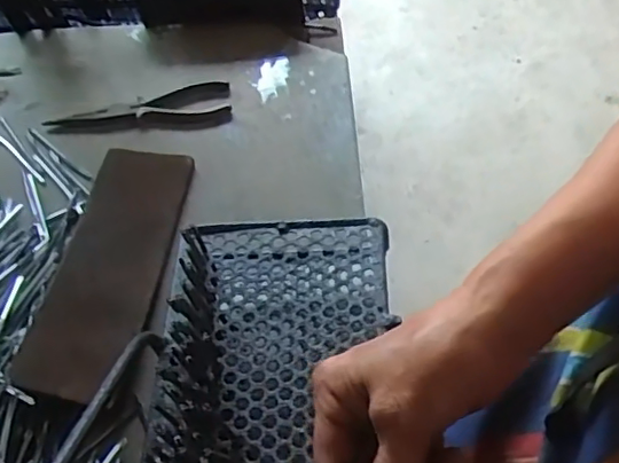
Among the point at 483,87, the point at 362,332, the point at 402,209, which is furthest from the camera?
the point at 483,87

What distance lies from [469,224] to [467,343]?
36.59 inches

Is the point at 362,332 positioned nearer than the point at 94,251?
Yes

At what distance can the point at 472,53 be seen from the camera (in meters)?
1.440

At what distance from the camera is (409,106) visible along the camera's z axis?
54.24 inches

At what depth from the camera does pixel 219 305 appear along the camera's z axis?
430 millimetres

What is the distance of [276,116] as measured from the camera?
651mm

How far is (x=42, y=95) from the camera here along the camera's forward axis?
0.685 metres

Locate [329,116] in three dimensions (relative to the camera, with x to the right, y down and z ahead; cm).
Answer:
(2.0, -11.5, 64.2)

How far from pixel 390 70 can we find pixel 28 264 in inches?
42.02

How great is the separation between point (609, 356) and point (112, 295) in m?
0.362

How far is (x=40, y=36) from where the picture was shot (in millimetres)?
753

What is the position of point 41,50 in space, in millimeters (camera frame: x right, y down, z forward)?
(-307, -207, 738)

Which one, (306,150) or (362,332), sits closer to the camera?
(362,332)

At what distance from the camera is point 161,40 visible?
2.463 ft

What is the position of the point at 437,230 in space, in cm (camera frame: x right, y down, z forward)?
(23.7, -0.1, 119.2)

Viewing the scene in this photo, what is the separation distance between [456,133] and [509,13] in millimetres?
406

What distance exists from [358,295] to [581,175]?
0.520ft

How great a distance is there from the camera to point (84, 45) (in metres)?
0.736

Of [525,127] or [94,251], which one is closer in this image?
[94,251]

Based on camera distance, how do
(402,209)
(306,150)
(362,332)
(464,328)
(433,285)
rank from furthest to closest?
1. (402,209)
2. (433,285)
3. (306,150)
4. (362,332)
5. (464,328)

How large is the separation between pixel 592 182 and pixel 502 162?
38.16 inches

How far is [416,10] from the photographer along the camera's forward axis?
61.13 inches
